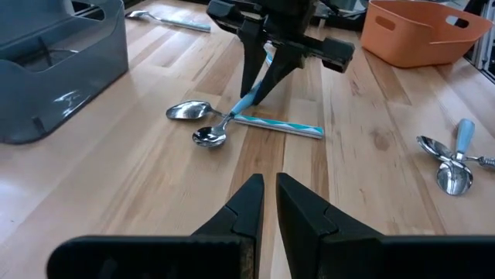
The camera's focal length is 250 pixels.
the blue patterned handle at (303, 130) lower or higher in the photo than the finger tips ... higher
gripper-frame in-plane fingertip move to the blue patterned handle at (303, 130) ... 49 mm to the right, 27 mm down
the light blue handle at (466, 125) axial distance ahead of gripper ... 207 mm
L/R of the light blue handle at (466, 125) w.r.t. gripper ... right
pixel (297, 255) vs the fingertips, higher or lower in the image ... lower
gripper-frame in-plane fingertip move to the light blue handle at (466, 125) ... 265 mm to the right, 32 mm down
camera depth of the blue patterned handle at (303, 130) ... 274 mm
